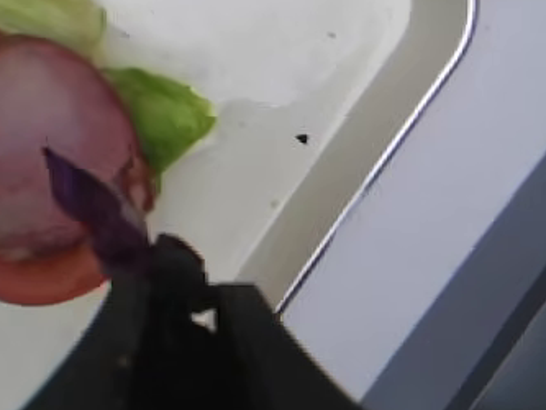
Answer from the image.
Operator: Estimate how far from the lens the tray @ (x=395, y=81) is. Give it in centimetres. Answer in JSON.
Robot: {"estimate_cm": 26}
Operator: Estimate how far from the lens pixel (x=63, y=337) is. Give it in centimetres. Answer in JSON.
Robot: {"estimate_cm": 27}
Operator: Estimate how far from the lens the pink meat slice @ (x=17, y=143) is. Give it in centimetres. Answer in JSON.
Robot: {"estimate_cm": 21}
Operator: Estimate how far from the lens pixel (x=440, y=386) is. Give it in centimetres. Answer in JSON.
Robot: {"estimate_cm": 52}
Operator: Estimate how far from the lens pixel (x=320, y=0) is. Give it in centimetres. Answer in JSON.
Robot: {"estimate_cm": 26}
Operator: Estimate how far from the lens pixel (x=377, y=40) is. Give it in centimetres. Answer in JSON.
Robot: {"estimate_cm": 27}
